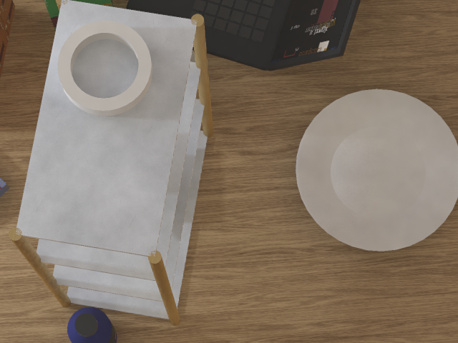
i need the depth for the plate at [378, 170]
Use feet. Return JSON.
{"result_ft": 7.9}

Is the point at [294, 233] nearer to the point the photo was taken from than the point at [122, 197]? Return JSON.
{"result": false}

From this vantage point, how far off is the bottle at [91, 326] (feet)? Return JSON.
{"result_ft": 7.3}

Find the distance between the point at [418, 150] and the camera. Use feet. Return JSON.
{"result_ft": 7.9}

